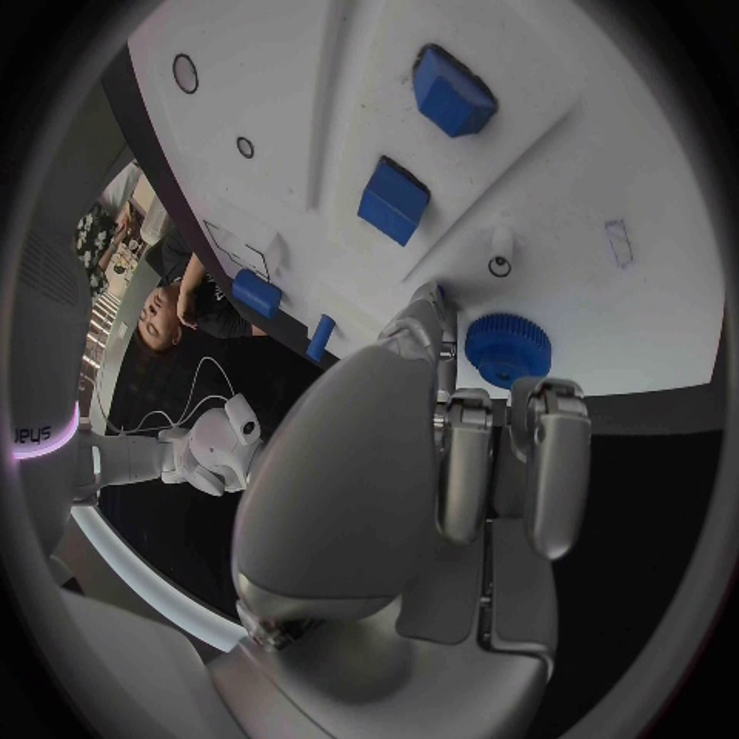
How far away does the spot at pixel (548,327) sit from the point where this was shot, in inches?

Looks like 3.8 inches.

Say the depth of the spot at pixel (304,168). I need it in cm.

About 7.7 centimetres from the camera.

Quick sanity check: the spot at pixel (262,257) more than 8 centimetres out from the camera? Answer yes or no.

Yes

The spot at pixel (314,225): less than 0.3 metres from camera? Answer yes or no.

Yes

